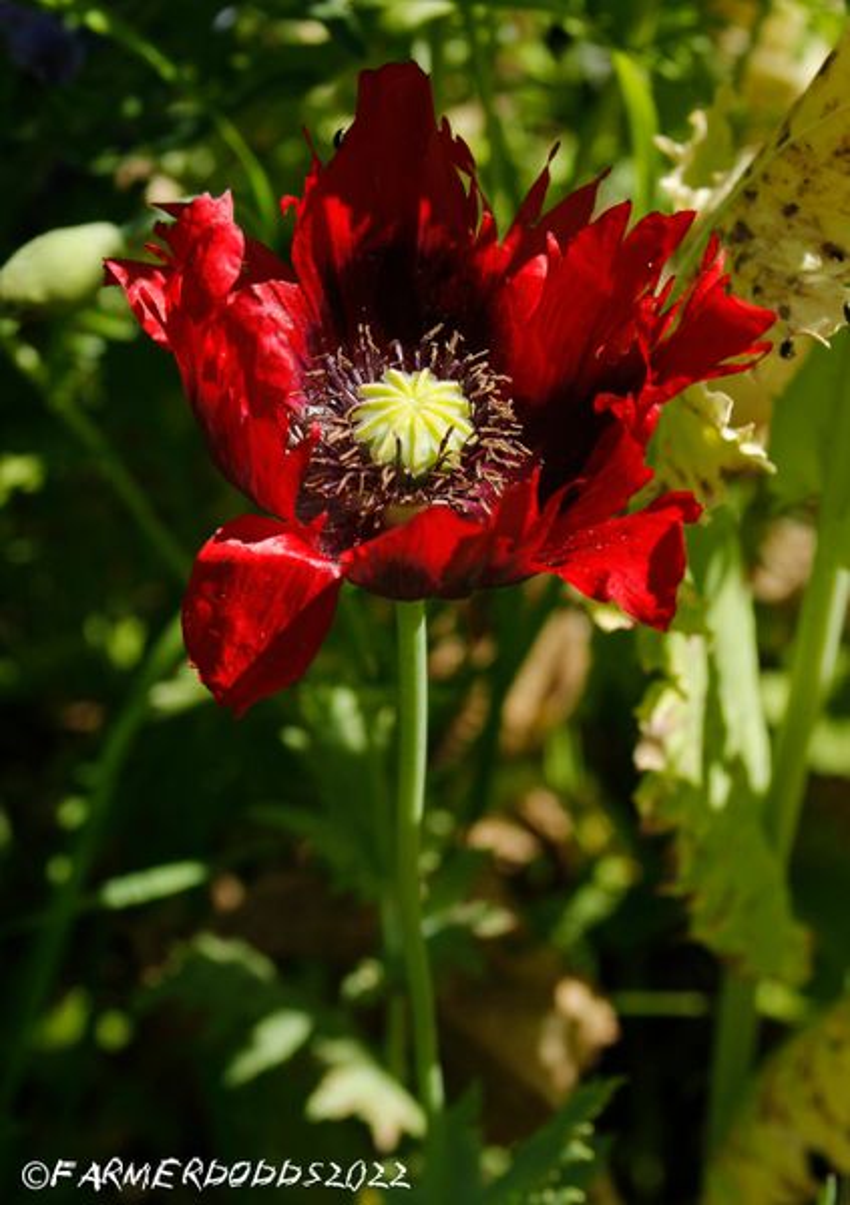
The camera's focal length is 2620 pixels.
<question>How far should the jaws open to grab the red poppy flower in millimeters?</question>
<answer>79</answer>
<question>How far is the green stem at pixel (x=412, y=848) to the leaf at pixel (x=718, y=774) in millimeters?</question>
<answer>86</answer>
<question>For a two-finger grasp, how wide is the pale green stigma disc in millimeters?</question>
<answer>17</answer>
